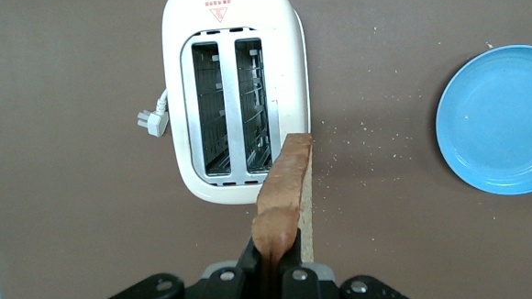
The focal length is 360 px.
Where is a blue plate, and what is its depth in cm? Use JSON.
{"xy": [512, 113], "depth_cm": 47.5}
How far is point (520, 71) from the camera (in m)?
0.465
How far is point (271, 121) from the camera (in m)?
0.335
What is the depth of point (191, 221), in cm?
52.6
